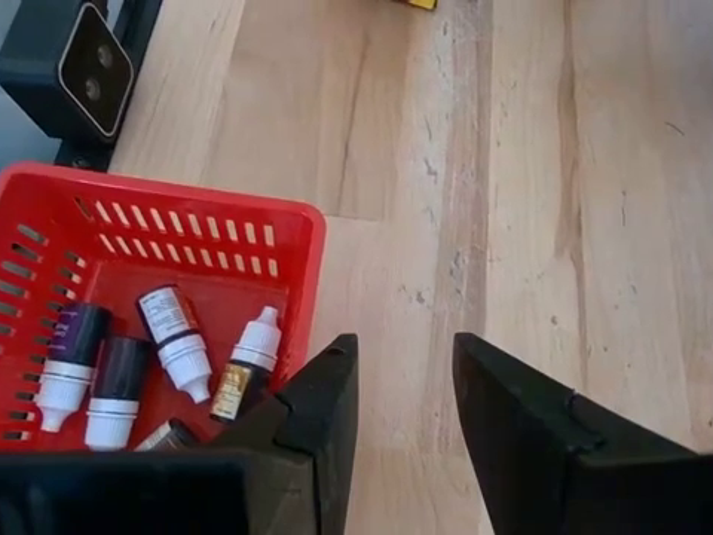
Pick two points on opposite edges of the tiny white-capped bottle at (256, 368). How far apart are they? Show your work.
Actual size ≈ 1.7 cm
Edges: (230, 357), (271, 375)
Size in the image = √((271 - 230)² + (375 - 357)²) = 45 px
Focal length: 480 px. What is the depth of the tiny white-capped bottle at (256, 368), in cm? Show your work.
Distance from the camera = focal length × actual size / size in the image = 480 × 1.7 / 45 = 18.1 cm
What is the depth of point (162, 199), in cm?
16.8
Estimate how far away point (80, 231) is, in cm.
19.0
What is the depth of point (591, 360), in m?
0.214
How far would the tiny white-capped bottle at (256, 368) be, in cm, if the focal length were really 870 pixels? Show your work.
Distance from the camera = focal length × actual size / size in the image = 870 × 1.7 / 45 = 32.9 cm
